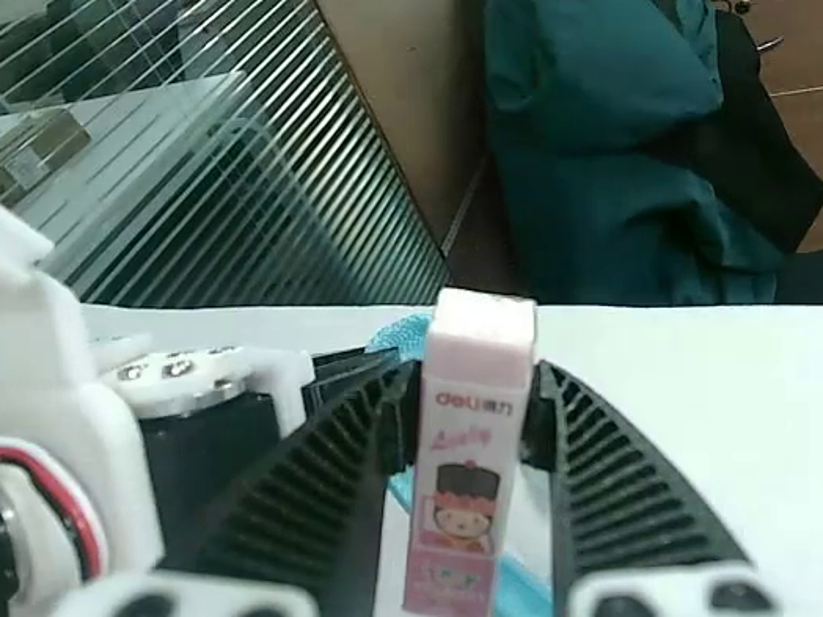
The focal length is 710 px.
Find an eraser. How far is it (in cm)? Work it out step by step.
Location: (479, 336)
Edge pixels: (420, 450), (515, 463)
Apparent span = sqrt((515 - 420)^2 + (463 - 450)^2) = 96 px
True span ≈ 1.8 cm
Depth = focal length * true span / apparent span = 710 * 1.8 / 96 = 13.3 cm
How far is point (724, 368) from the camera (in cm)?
40.7
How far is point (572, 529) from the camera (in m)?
0.09
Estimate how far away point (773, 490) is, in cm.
34.9
